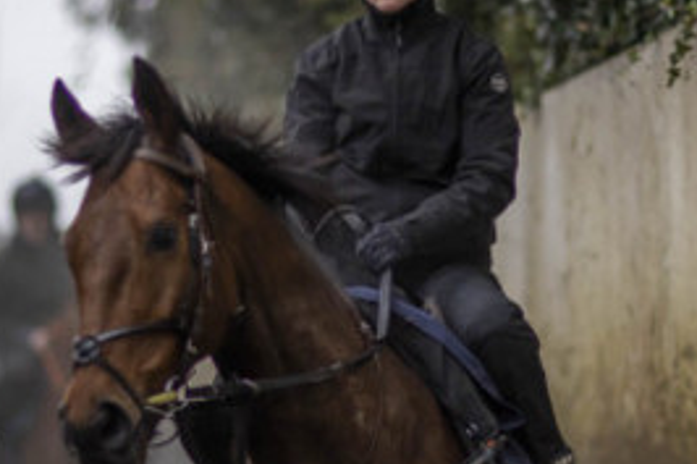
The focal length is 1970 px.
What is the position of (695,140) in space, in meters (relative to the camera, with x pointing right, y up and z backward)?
(1.33, 0.35, -7.55)

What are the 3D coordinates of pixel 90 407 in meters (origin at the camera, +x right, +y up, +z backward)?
(-0.57, -0.39, -4.34)

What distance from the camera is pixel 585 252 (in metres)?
8.92

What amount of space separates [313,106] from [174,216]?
1510 millimetres

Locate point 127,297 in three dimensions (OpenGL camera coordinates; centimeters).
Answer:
(-51, -15, -455)

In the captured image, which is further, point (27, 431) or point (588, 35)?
point (27, 431)

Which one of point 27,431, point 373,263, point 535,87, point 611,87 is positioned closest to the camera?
point 373,263

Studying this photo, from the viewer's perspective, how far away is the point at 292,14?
58.4ft

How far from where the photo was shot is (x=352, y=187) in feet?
19.7

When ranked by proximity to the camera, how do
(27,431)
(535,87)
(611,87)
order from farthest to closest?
(27,431)
(535,87)
(611,87)

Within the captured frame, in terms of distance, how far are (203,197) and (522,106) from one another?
5488mm

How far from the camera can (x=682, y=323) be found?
7691 mm

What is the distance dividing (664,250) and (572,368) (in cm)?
136

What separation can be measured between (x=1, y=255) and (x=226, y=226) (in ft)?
33.1

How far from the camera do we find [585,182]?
29.3 feet

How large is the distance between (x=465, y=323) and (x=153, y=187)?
1.42 meters

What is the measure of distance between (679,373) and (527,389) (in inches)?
77.6

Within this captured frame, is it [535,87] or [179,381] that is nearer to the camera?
[179,381]

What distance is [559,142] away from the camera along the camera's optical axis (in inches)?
368

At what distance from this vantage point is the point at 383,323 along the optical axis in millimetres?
5561

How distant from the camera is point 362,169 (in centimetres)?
605

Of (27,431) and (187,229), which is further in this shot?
(27,431)

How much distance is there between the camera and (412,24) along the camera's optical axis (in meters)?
6.06
